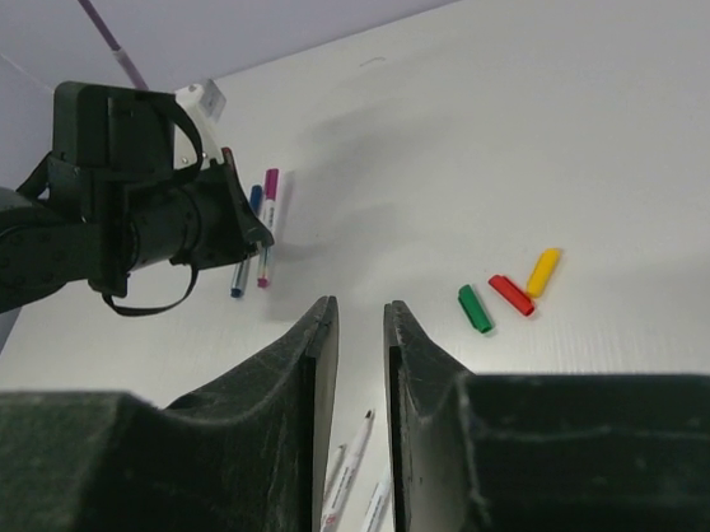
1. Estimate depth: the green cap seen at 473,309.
About 39.7 cm.
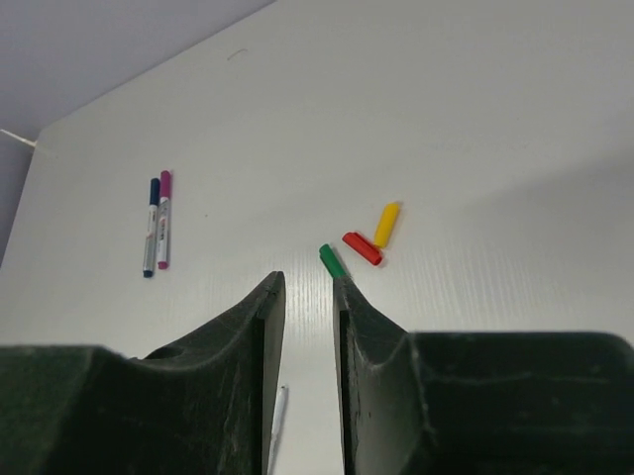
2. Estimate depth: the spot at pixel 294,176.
About 43.1 cm.
